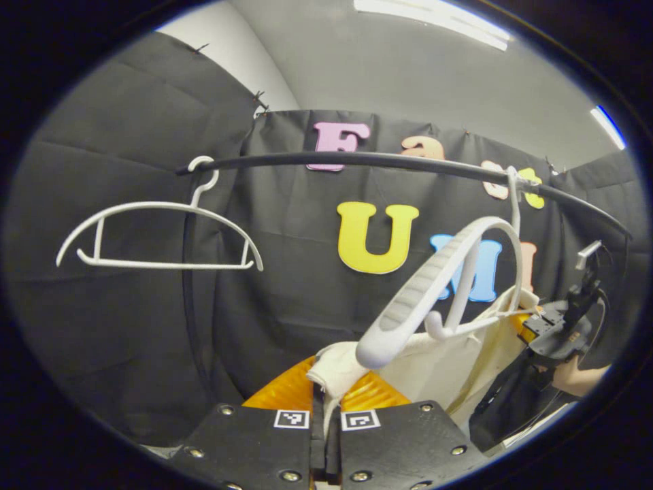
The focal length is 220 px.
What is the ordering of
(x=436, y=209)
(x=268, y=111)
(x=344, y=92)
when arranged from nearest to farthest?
(x=436, y=209) < (x=268, y=111) < (x=344, y=92)

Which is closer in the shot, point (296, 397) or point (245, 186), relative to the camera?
point (296, 397)

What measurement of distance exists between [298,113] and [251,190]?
1.972 feet

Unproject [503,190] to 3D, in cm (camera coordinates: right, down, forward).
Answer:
(90.3, -32.4, 80.8)

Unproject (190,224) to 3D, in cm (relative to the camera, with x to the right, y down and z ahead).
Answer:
(-21.7, -3.9, 29.7)

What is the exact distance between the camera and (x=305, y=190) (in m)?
0.896

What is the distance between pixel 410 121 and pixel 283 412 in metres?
1.321

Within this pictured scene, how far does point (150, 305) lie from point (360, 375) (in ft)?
2.509

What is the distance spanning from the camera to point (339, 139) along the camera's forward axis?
37.79 inches

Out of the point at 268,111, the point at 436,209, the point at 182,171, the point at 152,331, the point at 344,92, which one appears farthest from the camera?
the point at 344,92

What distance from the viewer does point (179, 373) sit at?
23.00 inches

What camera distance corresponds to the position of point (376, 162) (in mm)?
220

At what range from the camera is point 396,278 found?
0.811m

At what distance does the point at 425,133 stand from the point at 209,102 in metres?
1.081

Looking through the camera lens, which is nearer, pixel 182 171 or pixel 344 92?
pixel 182 171

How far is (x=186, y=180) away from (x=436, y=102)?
2270 millimetres

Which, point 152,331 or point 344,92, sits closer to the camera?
point 152,331

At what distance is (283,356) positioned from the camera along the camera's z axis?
0.787 m

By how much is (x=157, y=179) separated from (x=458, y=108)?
8.184ft

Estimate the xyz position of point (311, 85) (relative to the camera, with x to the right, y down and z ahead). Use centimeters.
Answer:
(-15.1, -186.5, 165.9)

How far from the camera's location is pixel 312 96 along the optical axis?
5.914 feet

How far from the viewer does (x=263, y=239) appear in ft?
2.853

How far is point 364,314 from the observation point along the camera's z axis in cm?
79.4
